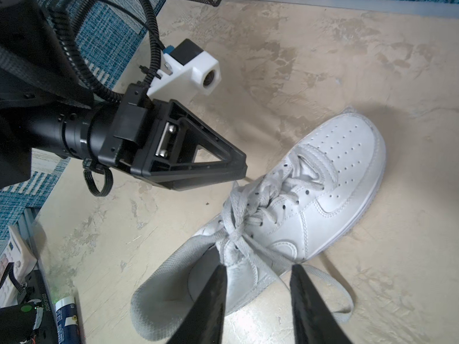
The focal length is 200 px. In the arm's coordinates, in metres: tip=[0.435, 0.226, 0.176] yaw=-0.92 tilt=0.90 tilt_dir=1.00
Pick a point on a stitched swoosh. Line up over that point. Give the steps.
Stitched swoosh: at (285, 249)
Spot straight below the gripper: (303, 261)
Offset right in the picture ≈ -0.011 m
Offset up in the picture ≈ 0.011 m
Picture right, in the arm's axes = (cos(yaw), sin(yaw)) = (cos(-0.92), sin(-0.92)) = (0.606, -0.796)
Picture up, in the arm's axes = (-sin(yaw), cos(yaw)) = (0.796, 0.606)
Move = offset right * picture right + offset up * picture up = -0.011 * (0.606, -0.796) + 0.011 * (0.796, 0.606) = (0.002, 0.015) m
Target = tip + move = (0.435, 0.226) + (0.002, 0.015) = (0.437, 0.241) m
Distance to move = sqrt(0.002^2 + 0.015^2) = 0.015 m
Lined up before moving (within 0.02 m)? 0.015 < 0.02, so yes
